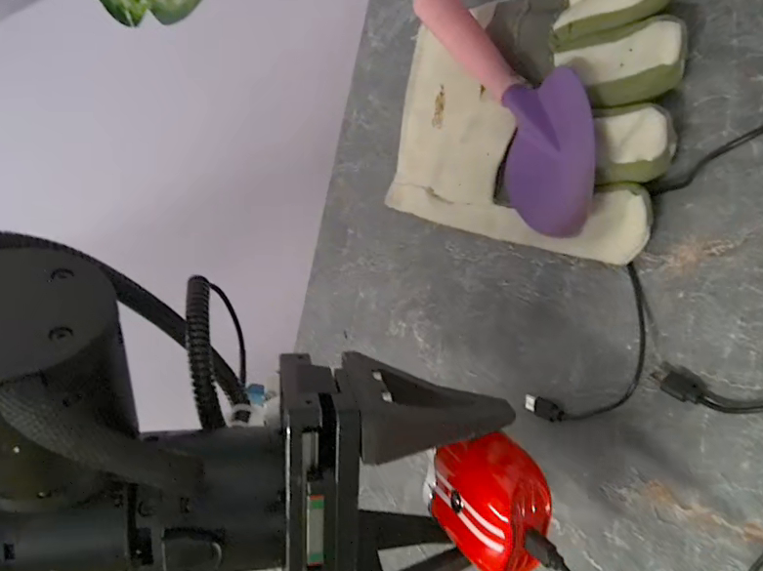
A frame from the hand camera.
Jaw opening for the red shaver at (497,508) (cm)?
4.5
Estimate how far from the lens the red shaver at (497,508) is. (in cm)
25.9
